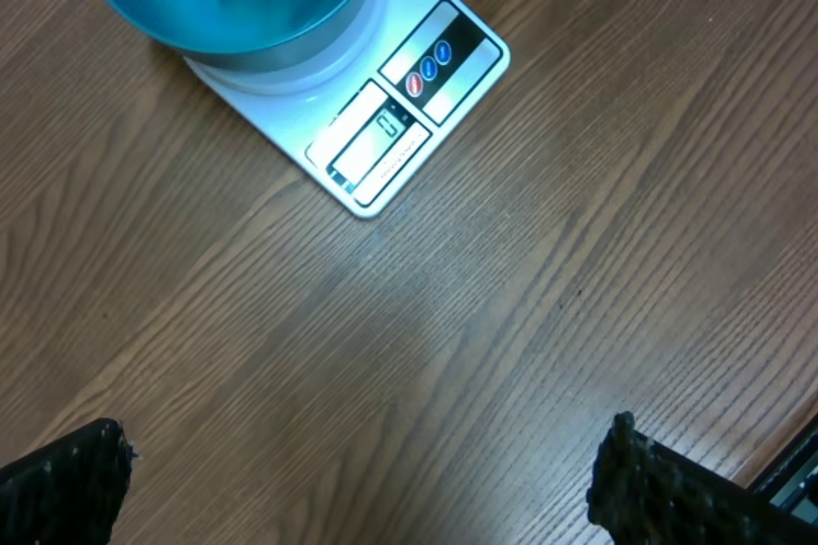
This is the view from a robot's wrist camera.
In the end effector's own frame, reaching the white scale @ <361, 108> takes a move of 0.004 m left, 0.027 m up and 0.269 m forward.
